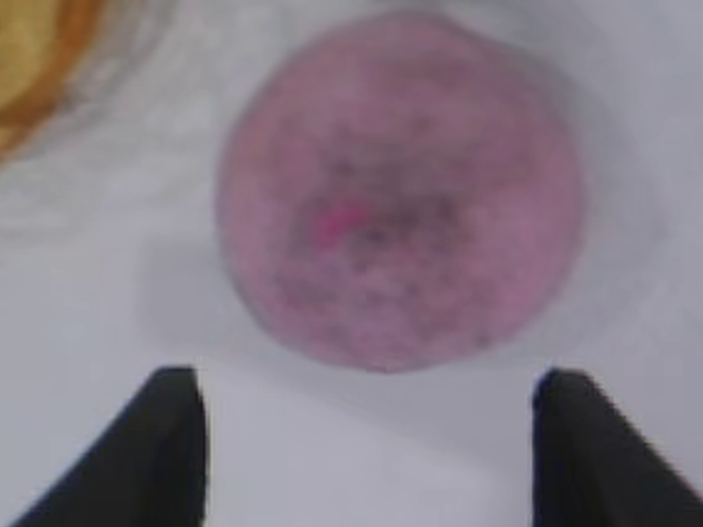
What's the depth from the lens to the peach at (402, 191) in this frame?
190 mm
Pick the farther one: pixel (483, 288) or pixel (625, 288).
Pixel (625, 288)
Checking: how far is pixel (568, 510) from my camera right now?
107 mm
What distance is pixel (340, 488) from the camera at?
248 mm
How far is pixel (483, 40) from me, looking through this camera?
229 mm
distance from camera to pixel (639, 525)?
94 mm
